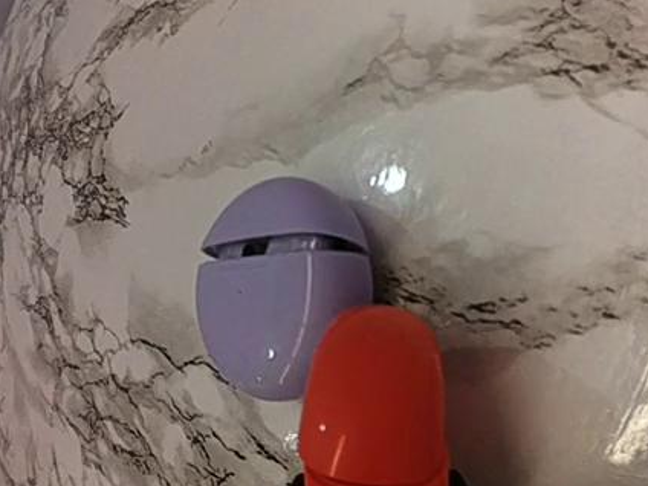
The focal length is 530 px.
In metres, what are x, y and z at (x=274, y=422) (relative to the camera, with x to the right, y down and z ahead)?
(-0.013, 0.047, 0.132)

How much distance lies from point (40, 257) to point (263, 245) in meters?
0.215

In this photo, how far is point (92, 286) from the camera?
0.216 meters

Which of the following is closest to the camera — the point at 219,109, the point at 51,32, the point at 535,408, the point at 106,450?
the point at 535,408

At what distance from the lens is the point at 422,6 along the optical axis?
0.120 m

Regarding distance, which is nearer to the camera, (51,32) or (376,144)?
(376,144)

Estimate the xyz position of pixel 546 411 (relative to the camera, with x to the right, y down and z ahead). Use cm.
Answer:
(4.0, 3.1, 8.7)

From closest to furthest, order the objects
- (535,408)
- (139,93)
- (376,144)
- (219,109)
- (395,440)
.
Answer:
(395,440) → (535,408) → (376,144) → (219,109) → (139,93)

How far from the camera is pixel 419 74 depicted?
0.118 meters

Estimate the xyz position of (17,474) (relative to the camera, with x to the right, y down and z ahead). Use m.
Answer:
(-0.198, 0.146, 0.276)

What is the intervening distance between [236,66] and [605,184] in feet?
0.410

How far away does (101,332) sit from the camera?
0.670ft

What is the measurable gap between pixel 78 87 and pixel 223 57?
0.150 metres

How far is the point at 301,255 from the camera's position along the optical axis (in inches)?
4.16

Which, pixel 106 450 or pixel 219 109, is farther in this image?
pixel 106 450

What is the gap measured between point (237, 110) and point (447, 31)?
7.4 centimetres

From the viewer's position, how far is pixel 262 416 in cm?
13.5

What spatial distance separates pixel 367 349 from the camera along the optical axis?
72 mm

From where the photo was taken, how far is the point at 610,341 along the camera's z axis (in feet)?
0.267

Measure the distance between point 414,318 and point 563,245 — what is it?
0.111ft

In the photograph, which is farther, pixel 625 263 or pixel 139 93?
pixel 139 93

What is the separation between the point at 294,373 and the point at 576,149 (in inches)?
2.81

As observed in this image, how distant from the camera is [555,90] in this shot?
0.095 meters
